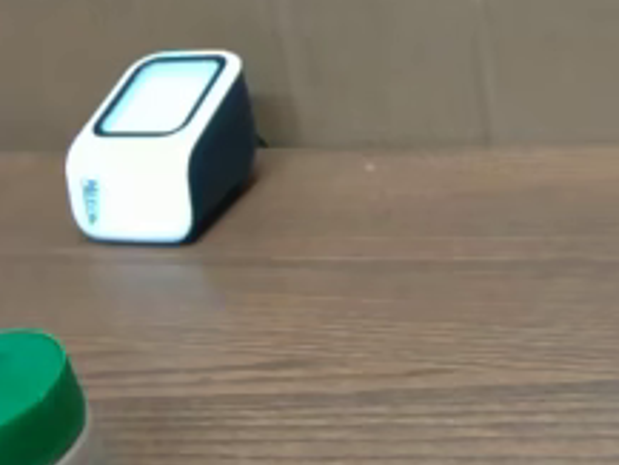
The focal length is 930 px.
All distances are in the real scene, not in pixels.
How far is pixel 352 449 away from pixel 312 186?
27.6 centimetres

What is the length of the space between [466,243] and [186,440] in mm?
197

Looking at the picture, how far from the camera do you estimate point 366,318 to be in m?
0.480

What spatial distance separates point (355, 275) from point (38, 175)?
343 millimetres

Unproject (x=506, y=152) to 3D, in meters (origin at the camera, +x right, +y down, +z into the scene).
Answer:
(0.138, -0.056, 0.630)

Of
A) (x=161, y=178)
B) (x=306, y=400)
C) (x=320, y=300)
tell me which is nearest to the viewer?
(x=306, y=400)

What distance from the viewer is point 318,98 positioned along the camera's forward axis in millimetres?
691

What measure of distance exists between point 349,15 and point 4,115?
1.126ft

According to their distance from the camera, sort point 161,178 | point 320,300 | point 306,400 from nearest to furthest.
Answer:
point 306,400 < point 320,300 < point 161,178

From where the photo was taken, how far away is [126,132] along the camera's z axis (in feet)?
1.980

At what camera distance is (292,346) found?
473 millimetres

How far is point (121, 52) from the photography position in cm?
74.5

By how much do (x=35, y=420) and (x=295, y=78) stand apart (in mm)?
417

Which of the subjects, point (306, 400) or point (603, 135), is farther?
point (603, 135)

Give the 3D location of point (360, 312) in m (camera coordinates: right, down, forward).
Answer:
(0.029, 0.041, 0.487)

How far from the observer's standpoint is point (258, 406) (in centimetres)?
43.3

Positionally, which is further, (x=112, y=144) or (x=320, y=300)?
(x=112, y=144)

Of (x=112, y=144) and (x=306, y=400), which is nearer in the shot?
(x=306, y=400)

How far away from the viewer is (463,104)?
0.645 metres

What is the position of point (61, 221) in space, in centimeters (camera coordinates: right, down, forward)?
(-16.8, -0.9, 67.4)

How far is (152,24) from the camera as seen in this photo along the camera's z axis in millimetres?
720

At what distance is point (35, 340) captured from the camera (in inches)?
13.97

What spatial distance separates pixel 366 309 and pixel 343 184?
0.166 m
